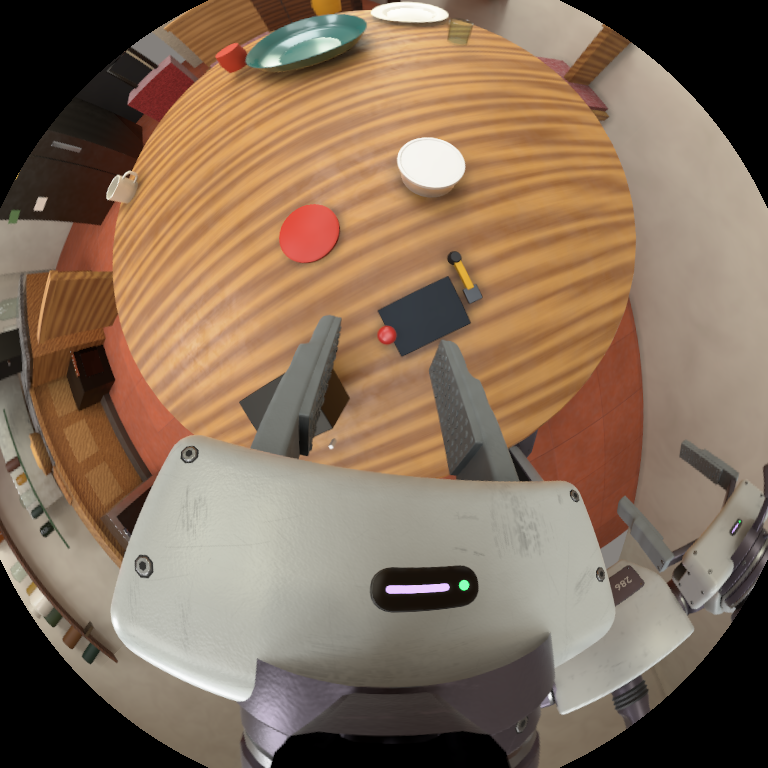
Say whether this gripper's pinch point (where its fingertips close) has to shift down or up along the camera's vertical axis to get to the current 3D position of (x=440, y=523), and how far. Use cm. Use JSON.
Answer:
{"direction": "down", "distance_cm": 5.3}

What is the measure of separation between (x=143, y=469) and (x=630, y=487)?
471.1 cm

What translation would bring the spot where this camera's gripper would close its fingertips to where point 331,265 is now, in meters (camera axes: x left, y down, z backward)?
(0.104, -0.203, -0.307)

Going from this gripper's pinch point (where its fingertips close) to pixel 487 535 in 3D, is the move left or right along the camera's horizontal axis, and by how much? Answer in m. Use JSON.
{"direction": "right", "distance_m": 0.018}

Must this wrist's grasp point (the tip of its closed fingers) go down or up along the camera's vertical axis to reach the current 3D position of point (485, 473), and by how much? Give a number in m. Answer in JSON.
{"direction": "down", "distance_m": 0.056}

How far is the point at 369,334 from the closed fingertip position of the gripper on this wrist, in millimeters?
348

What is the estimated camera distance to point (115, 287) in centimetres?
47.5

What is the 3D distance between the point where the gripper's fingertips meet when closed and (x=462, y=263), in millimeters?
384

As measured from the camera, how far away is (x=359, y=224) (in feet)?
1.392

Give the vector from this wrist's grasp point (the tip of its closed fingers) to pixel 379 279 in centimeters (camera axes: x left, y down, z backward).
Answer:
(1.1, -17.1, -31.0)

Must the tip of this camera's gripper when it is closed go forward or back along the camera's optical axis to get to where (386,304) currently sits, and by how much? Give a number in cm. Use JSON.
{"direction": "forward", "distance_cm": 32.2}

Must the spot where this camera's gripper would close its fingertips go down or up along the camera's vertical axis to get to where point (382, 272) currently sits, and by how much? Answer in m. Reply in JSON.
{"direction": "up", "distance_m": 0.184}

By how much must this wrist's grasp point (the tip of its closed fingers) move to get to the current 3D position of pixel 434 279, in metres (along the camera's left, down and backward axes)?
(-0.093, -0.171, -0.303)

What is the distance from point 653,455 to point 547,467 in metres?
1.107

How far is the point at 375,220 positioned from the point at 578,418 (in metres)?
1.606

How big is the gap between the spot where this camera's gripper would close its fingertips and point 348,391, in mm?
384

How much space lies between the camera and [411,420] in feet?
1.728

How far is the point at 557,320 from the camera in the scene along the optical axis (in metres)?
0.446

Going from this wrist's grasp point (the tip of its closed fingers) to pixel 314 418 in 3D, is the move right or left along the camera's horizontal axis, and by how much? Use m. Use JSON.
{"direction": "left", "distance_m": 0.025}

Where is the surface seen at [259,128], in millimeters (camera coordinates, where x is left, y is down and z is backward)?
(312, -641, -348)
